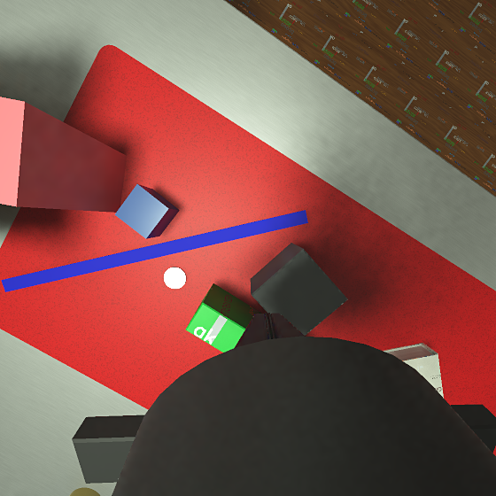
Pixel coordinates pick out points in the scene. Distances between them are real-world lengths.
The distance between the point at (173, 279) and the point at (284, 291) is 10.2 centimeters.
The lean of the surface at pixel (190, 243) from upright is 90 deg.
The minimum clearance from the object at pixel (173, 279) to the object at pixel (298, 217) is 1.2 centimeters.
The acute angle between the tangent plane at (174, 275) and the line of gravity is 90 deg.
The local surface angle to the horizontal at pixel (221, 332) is 0 deg.
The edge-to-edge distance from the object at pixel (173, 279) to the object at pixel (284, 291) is 5.7 centimeters.
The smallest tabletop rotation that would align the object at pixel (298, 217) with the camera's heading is 77 deg.
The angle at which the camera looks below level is 83 deg.
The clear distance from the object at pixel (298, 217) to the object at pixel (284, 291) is 1.4 centimeters.
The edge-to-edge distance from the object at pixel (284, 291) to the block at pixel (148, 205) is 8.5 centimeters.
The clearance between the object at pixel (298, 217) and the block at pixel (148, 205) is 0.6 centimeters.
